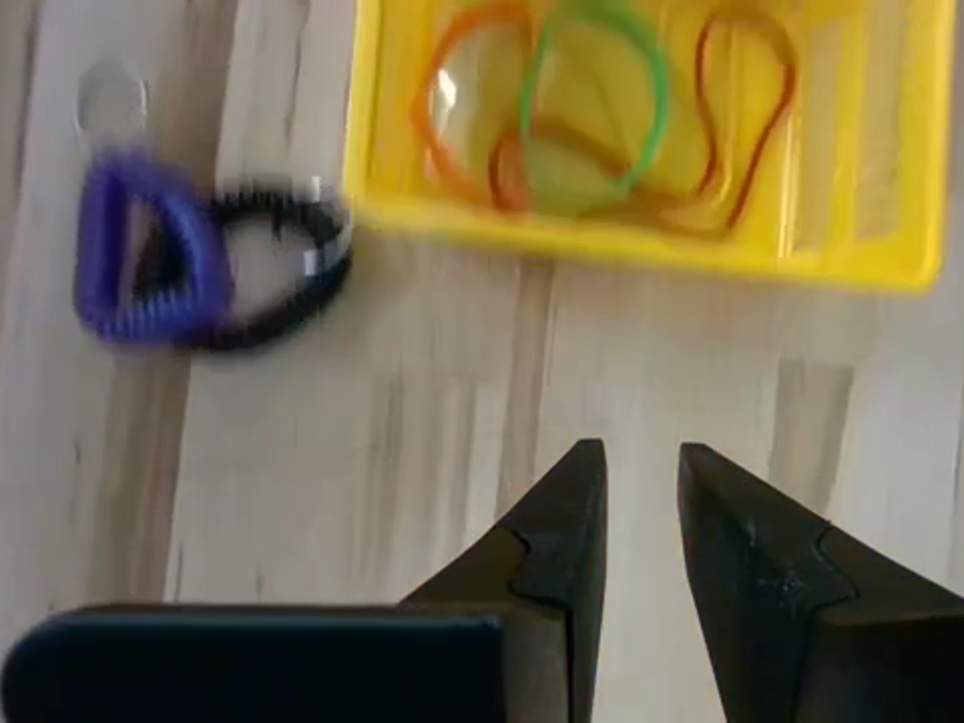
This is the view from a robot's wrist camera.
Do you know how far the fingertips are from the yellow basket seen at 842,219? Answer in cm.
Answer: 13.4 cm.
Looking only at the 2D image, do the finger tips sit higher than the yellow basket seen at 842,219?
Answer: No.
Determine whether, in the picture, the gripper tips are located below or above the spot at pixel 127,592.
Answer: Above.
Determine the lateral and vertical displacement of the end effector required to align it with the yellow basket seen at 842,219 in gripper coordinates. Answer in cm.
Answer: Right 7.1 cm, then up 3.0 cm.
